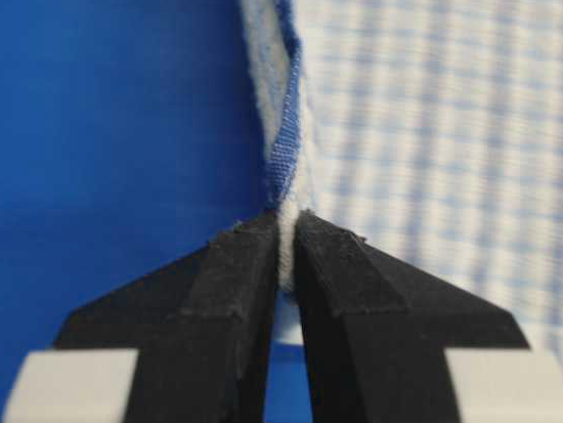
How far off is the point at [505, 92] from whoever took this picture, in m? 0.22 meters
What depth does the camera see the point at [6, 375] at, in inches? 8 inches
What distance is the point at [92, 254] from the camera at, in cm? 21 centimeters
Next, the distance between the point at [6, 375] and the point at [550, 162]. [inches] 7 inches
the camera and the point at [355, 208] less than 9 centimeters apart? no
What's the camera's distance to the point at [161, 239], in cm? 22 centimeters
